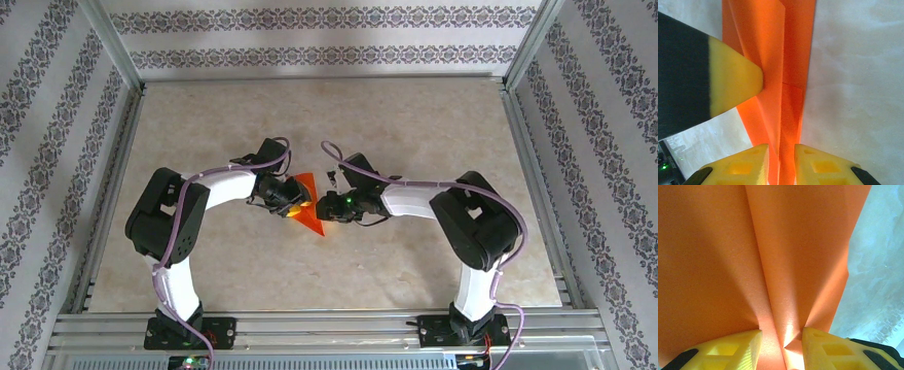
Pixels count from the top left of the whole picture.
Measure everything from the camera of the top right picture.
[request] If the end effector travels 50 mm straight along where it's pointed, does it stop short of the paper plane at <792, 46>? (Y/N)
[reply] N
